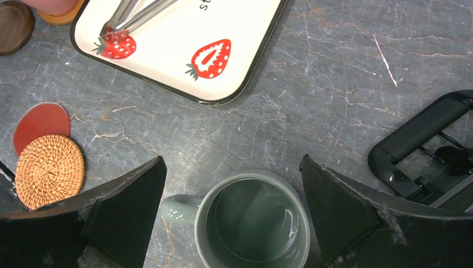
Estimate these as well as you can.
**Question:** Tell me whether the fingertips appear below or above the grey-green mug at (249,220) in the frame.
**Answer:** In the frame, the fingertips are above the grey-green mug at (249,220).

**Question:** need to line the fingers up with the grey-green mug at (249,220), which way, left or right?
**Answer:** right

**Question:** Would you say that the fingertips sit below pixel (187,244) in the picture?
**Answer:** No.

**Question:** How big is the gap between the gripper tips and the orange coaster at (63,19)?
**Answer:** Something like 37.2 cm.

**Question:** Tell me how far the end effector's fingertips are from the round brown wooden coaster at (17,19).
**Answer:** 43.9 cm in a straight line.

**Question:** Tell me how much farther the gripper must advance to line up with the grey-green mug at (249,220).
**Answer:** Roughly 1.3 cm ahead of the tips.

